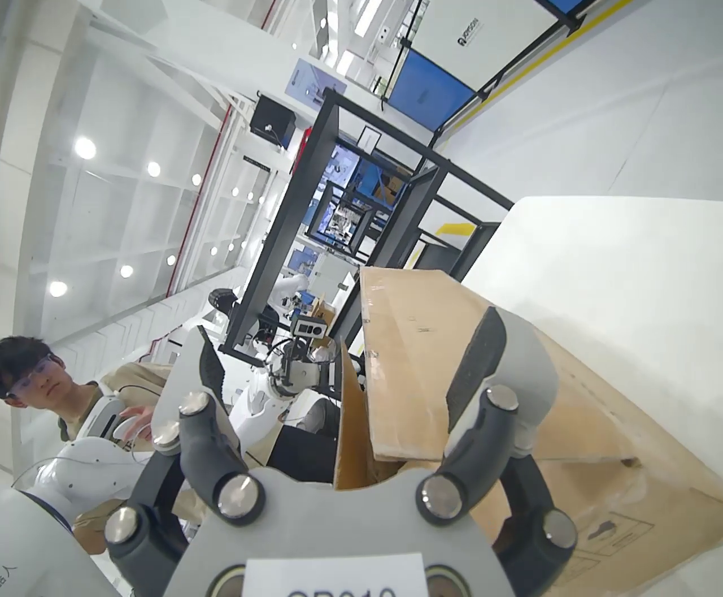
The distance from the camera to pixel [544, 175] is 1490 mm.
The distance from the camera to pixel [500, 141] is 2174 mm.
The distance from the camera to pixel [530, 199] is 546 mm.
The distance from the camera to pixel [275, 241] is 782 mm.
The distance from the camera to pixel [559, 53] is 1854 mm.
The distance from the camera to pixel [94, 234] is 3537 mm.
